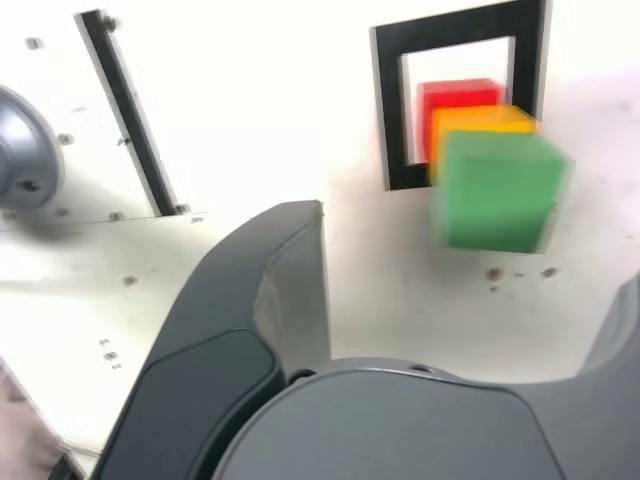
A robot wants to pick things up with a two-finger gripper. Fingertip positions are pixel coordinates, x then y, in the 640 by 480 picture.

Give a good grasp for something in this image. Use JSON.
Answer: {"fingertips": [[398, 173], [581, 163]]}

